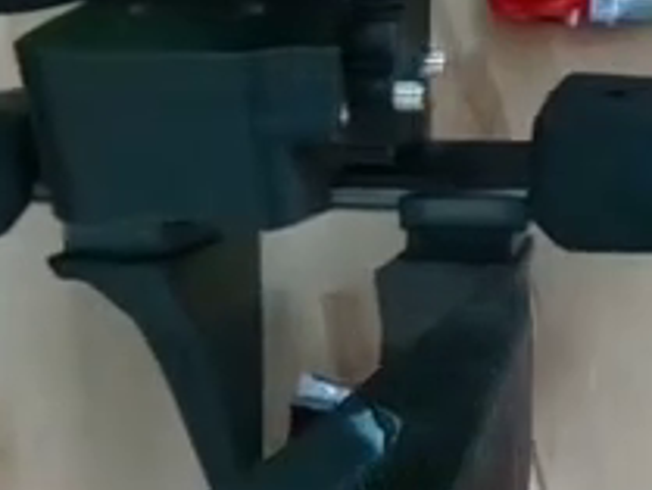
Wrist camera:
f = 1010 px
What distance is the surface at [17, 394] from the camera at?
roughly 30.9 cm
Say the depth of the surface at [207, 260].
roughly 25.1 cm
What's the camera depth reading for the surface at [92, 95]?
roughly 16.9 cm
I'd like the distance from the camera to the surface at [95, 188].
roughly 17.8 cm
